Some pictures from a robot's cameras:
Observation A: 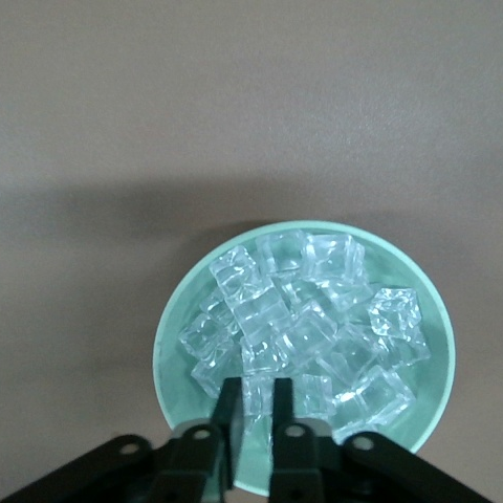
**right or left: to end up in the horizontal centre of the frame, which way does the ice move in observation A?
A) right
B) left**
B) left

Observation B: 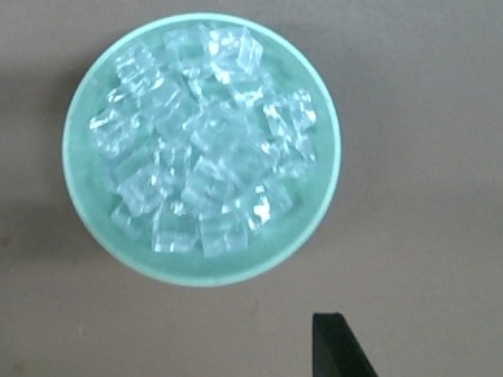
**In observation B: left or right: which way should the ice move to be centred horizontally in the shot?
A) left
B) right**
B) right

